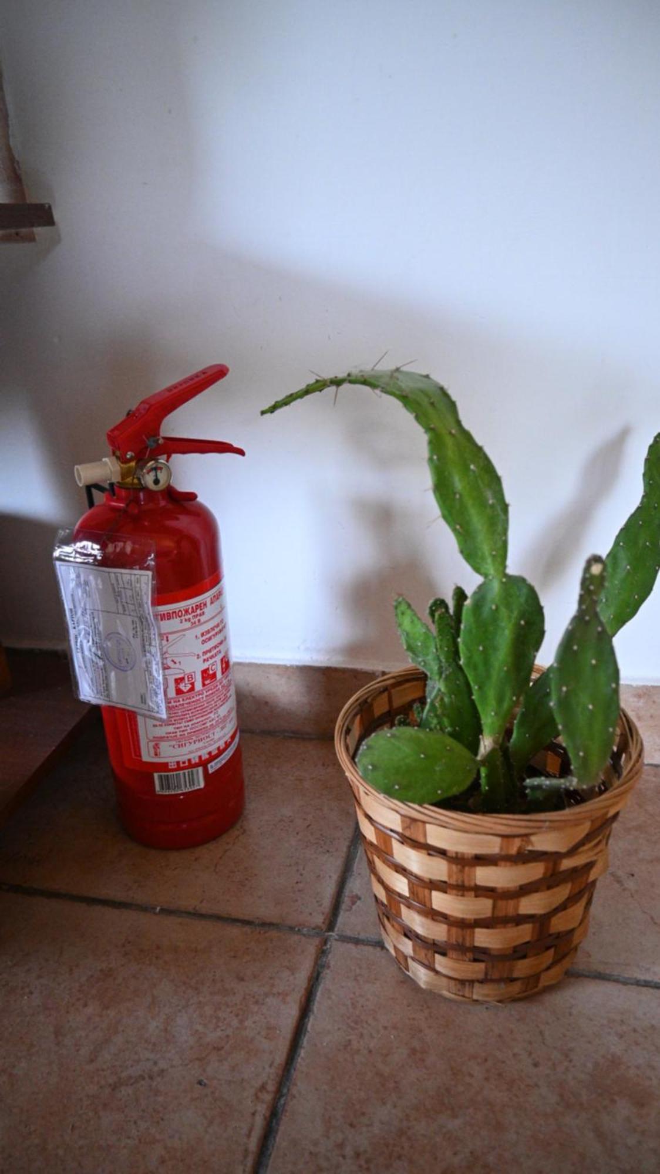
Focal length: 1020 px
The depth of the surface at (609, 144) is 27.5 inches.
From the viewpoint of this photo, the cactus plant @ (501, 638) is 23.9 inches away.
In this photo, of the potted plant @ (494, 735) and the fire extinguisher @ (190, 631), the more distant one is the fire extinguisher.
